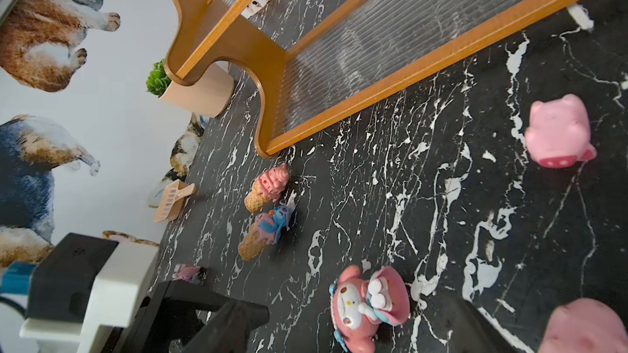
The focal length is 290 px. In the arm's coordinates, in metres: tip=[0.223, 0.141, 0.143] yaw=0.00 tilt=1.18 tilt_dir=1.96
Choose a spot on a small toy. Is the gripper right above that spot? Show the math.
Small toy: pixel (557, 134)
Where the gripper would land: (496, 331)
Error right in the image ≈ 0.068 m
Error up in the image ≈ 0.090 m
Image right, in the arm's axes = (cos(yaw), sin(yaw)) = (cos(0.00), sin(0.00)) = (1.000, 0.000)
Image up, in the arm's axes = (-sin(yaw), cos(yaw)) = (0.000, 1.000)
Move = error right · image right + error up · image up = 0.068 · (1.000, 0.000) + 0.090 · (0.000, 1.000) = (0.068, 0.090) m
Goal = tip + move = (0.223, 0.141) + (0.068, 0.090) = (0.291, 0.231) m
Distance to move = √(0.068² + 0.090²) = 0.113 m
Lined up (within 0.02 m)? 0.113 ≥ 0.02, so no
